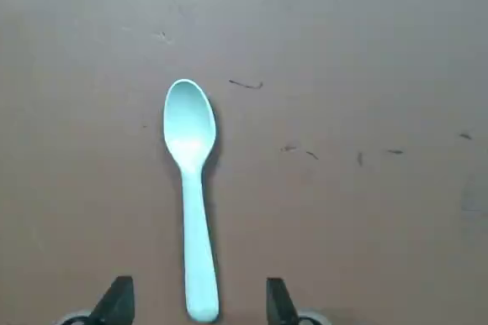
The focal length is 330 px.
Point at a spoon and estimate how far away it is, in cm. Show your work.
Location: (193, 197)
Opposite edges: (189, 80), (192, 319)
Size in pixels = sqrt((192 - 189)^2 + (319 - 80)^2) = 239 px
Real size ≈ 15.8 cm
Depth = focal length * real size / size in pixels = 330 * 15.8 / 239 = 21.8 cm
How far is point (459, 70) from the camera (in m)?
0.177
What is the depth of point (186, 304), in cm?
22.7
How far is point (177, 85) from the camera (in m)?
0.199
